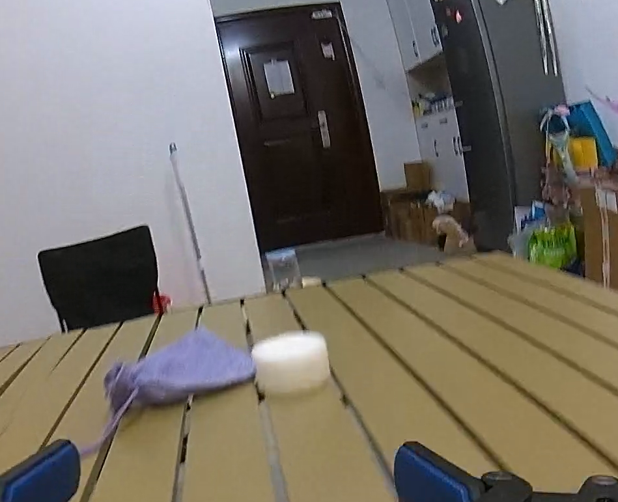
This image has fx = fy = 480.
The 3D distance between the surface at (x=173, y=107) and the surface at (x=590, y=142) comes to 7 ft.
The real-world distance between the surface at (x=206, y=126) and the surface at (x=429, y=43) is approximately 8 ft.
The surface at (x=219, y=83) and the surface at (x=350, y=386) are 5 ft apart.
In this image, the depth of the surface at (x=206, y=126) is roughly 6 ft.
